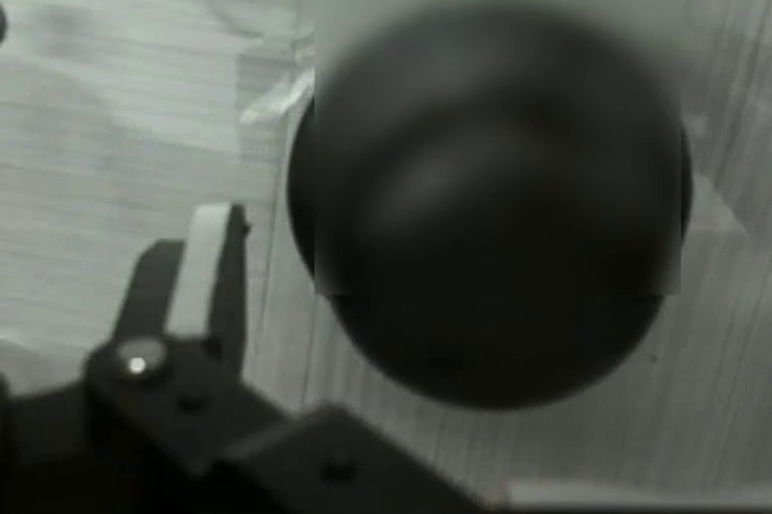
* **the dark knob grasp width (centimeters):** 6.2
